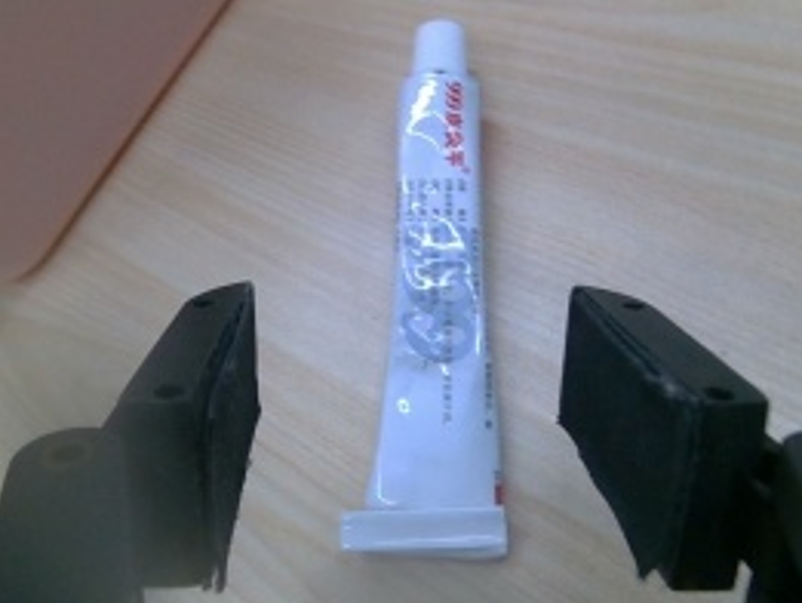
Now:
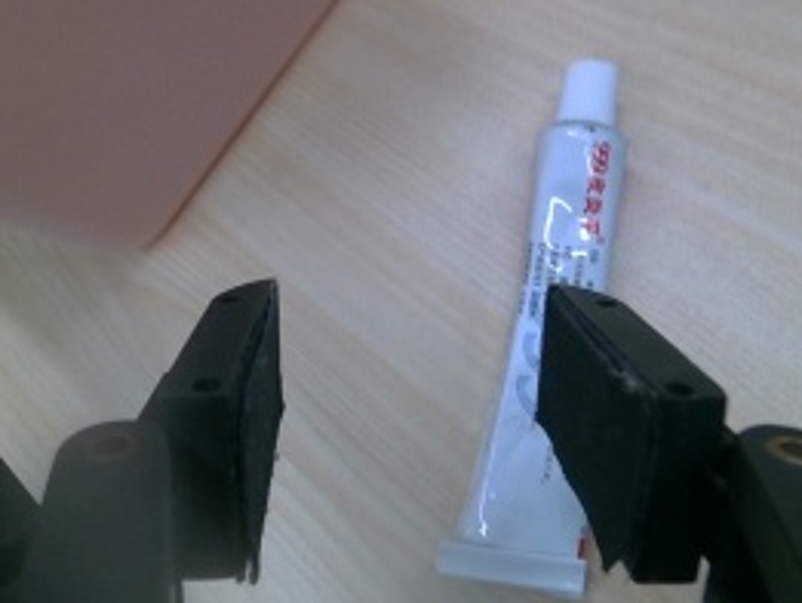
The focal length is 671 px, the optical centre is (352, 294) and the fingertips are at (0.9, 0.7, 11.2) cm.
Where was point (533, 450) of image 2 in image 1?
[427, 393]
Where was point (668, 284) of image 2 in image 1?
[540, 216]
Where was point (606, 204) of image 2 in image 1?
[467, 137]
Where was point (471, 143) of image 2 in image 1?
[341, 126]
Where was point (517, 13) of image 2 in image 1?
[373, 15]
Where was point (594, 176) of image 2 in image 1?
[451, 113]
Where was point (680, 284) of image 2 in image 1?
[552, 214]
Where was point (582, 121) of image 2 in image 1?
[434, 69]
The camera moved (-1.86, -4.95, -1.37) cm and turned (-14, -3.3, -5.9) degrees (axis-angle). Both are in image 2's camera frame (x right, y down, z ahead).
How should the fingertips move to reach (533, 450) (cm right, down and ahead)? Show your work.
In image 1: (427, 393)
Lens distortion: small
Corrected for the turn = (427, 393) rotated by (14, 3.3, 5.9) degrees = (464, 238)
Parallax in y = 238 - 450 = -212 px
Pixels from centre = 238 - 294 = -56 px
Depth = (focal length · move down - pixels from centre · move ahead) / parallax = (671 · (-4.95) - (-56) · (-1.37)) / (-212) = (-3321.45 - 76.72) / (-212) = -3398.17 / (-212) = 16.0 cm
Right of the camera = (x - centre x) · depth / focal length = (533 - 352) · 16.0 / 671 = 4.3 cm
Down from the camera = (y - centre y) · depth / focal length = (450 - 294) · 16.0 / 671 = 3.7 cm
Offset = (right, down, depth) - fingertips = (4.3, 3.7, 16.0) - (0.9, 0.7, 11.2) = (3.4, 3.0, 4.8) cm
Between the fingers? no
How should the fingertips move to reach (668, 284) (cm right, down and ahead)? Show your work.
In image 1: (540, 216)
Lens distortion: small
Corrected for the turn = (540, 216) rotated by (14, 3.3, 5.9) degrees = (611, 62)
Parallax in y = 62 - 284 = -222 px
Pixels from centre = 62 - 294 = -232 px
Depth = (focal length · move down - pixels from centre · move ahead) / parallax = (671 · (-4.95) - (-232) · (-1.37)) / (-222) = (-3321.45 - 317.84) / (-222) = -3639.29 / (-222) = 16.4 cm
Right of the camera = (x - centre x) · depth / focal length = (668 - 352) · 16.4 / 671 = 7.7 cm
Down from the camera = (y - centre y) · depth / focal length = (284 - 294) · 16.4 / 671 = -0.2 cm
Offset = (right, down, depth) - fingertips = (7.7, -0.2, 16.4) - (0.9, 0.7, 11.2) = (6.8, -0.9, 5.2) cm
Between the fingers? no
